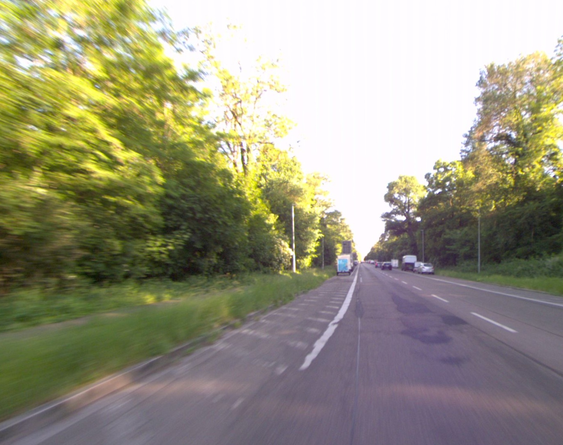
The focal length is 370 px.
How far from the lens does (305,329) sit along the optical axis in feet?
31.0

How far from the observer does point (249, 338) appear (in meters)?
9.00

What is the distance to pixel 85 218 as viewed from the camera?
14355 millimetres

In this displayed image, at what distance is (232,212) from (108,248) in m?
6.52

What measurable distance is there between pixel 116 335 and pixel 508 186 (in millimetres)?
39702

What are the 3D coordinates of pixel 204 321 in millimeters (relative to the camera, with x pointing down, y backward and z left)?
(2237, -8870, 1583)

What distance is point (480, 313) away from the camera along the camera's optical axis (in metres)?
9.34

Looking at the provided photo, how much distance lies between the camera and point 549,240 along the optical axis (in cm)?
3153

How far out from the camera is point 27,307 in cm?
1084

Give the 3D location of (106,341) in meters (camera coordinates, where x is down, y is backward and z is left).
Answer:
(1.75, -6.12, 2.41)

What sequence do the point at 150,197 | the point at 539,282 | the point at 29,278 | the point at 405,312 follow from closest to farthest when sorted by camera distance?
the point at 405,312 → the point at 29,278 → the point at 150,197 → the point at 539,282

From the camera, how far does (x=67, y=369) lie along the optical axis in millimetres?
5203

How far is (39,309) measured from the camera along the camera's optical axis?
1069 cm

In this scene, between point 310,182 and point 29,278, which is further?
point 310,182

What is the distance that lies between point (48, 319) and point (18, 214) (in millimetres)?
3078

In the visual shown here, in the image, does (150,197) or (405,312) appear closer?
(405,312)

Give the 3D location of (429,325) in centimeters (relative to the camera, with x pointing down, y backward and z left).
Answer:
(242, -811, -349)

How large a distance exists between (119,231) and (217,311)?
7.19 metres

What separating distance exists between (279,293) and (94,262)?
6.30 m

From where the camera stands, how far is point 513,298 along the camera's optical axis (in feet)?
42.0

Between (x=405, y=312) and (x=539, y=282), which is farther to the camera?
(x=539, y=282)

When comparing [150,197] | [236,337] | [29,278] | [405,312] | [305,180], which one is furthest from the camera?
[305,180]

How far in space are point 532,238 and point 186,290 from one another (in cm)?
3444
